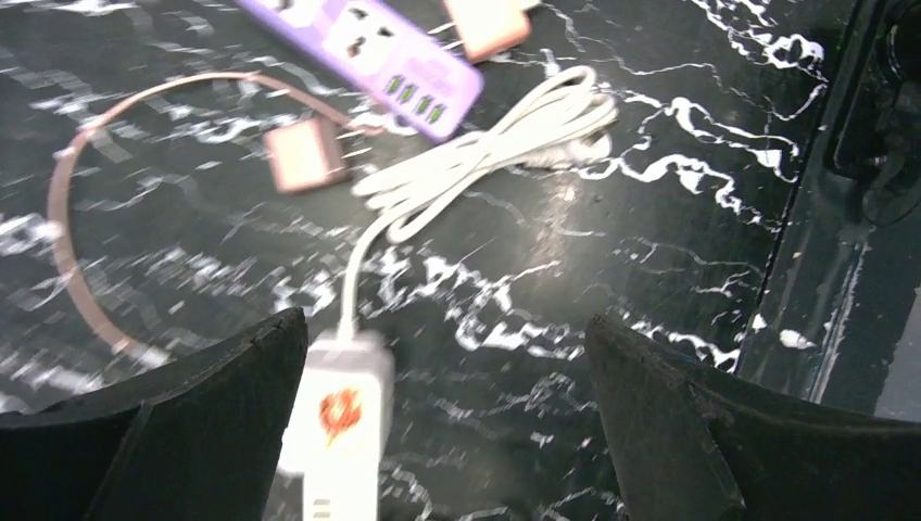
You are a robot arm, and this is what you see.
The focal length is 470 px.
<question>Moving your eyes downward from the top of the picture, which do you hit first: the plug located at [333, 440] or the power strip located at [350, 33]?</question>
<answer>the power strip</answer>
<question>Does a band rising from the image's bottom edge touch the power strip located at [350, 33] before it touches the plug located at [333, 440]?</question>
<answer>no</answer>
